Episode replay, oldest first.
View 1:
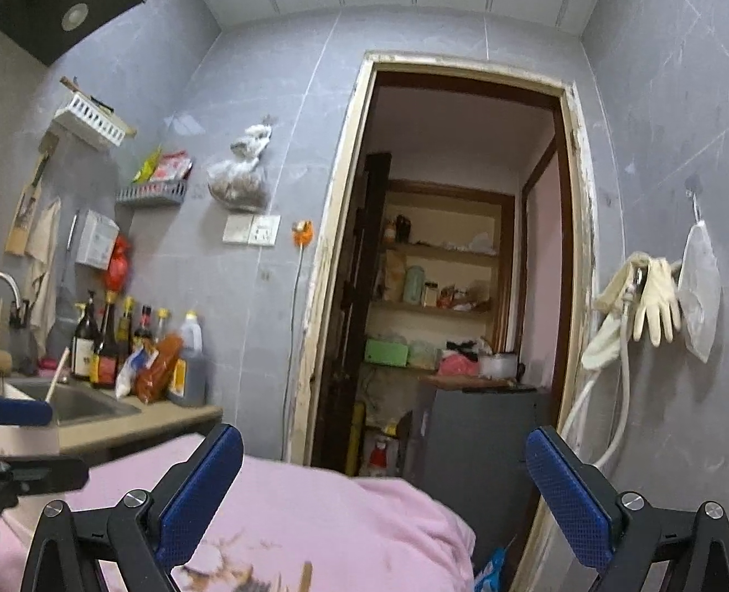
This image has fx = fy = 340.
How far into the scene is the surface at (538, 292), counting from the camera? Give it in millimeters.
1586 millimetres.

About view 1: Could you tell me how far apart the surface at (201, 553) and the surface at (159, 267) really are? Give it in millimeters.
941 millimetres.

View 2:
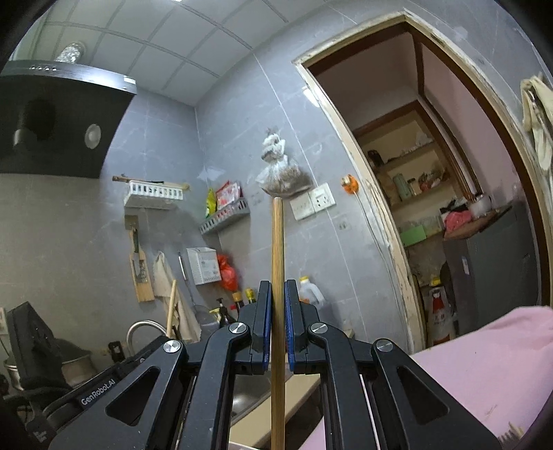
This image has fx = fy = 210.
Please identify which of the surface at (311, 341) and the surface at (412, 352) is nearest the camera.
The surface at (311, 341).

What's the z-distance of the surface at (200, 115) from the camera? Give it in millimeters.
1251 millimetres.

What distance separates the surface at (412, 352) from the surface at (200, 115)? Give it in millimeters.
1742 millimetres.

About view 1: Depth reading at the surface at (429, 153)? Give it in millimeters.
2151 millimetres.

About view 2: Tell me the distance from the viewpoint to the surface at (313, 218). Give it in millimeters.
794 millimetres.

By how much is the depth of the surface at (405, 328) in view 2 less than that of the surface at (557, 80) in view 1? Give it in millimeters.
310 millimetres.

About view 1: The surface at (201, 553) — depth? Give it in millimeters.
236 millimetres.

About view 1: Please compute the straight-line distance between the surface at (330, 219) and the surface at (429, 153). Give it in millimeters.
1551 millimetres.

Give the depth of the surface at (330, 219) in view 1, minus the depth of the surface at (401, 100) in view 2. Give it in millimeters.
-609 millimetres.

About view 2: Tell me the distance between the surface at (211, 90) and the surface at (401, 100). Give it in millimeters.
1754 millimetres.

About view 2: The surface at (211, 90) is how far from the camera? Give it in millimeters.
1199 millimetres.

